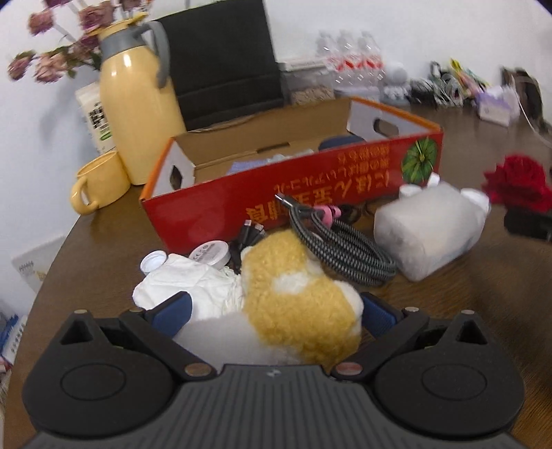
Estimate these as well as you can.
Of the surface at 157,193 and the surface at 152,114, the one in front from the camera's view is the surface at 157,193.
In camera coordinates, the surface at 358,374 has a depth of 6 cm.
From the camera, the surface at 166,101 is more distant than the surface at 175,221 by 15 cm.
The distance between the lens and the surface at 239,120 is 39 cm.
From the viewpoint of this photo, the surface at 82,338 is 7 cm away.
The distance of the surface at 82,338 from the surface at 157,193 is about 19 cm.
